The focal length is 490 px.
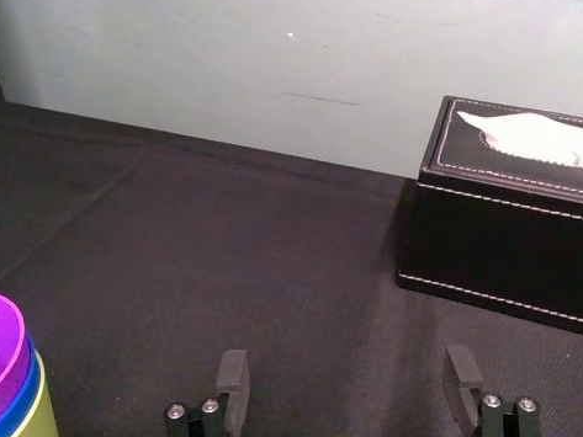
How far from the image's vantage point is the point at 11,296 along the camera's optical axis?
32.6cm

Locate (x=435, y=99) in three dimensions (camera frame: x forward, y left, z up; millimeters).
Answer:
(662, -201, 167)

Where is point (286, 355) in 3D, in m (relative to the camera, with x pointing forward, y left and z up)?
(0.290, 0.003, -0.081)

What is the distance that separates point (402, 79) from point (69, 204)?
0.460 metres

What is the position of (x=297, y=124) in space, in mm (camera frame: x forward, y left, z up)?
(763, -10, 148)

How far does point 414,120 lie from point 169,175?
389 millimetres

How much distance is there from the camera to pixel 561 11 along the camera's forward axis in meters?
0.548

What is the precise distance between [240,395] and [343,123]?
615 millimetres

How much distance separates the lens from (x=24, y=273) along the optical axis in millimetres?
342

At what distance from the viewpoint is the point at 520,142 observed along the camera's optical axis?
303 mm

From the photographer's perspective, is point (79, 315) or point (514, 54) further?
point (514, 54)

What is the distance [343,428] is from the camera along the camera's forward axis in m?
0.252

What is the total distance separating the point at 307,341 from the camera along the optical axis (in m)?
0.299

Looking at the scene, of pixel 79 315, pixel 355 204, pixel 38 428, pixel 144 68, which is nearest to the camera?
pixel 38 428

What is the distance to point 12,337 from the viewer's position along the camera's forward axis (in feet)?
0.596

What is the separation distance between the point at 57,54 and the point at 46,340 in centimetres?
70.8

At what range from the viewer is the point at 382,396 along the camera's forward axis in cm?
26.8

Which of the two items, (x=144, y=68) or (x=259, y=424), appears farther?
(x=144, y=68)

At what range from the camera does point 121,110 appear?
0.870 meters

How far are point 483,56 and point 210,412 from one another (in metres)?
0.596

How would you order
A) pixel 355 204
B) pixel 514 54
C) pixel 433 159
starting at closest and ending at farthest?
pixel 433 159
pixel 355 204
pixel 514 54

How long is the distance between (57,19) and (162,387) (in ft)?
2.476
